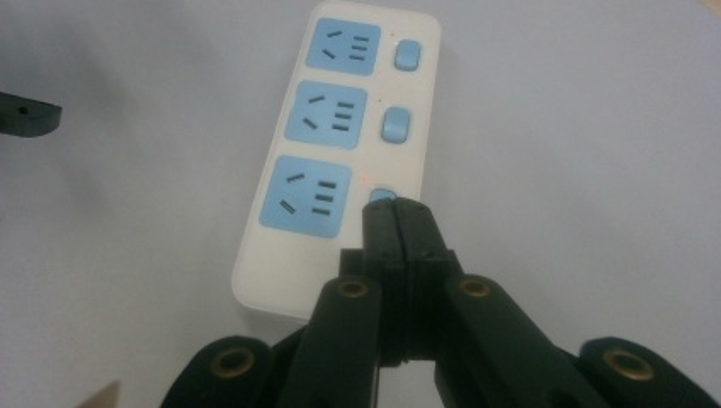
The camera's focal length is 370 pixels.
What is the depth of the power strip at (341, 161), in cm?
16.7
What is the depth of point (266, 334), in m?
0.167
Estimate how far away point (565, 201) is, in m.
0.192
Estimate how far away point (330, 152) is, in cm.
16.6
